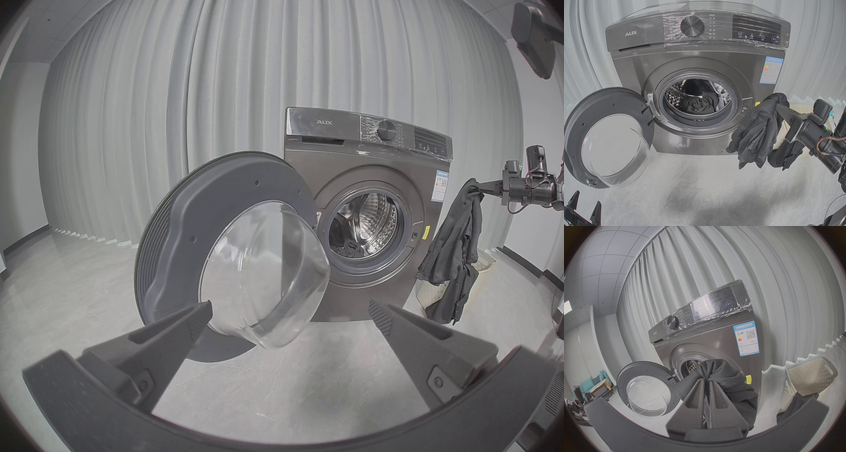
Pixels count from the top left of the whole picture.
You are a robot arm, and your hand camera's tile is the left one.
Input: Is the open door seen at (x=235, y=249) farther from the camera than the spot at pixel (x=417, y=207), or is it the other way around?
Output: The spot at pixel (x=417, y=207)
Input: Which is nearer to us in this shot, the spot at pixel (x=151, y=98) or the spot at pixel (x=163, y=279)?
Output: The spot at pixel (x=163, y=279)
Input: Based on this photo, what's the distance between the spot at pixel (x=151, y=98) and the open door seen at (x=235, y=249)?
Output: Roughly 1330 mm
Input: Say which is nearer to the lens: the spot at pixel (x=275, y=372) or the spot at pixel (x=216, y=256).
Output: The spot at pixel (x=216, y=256)
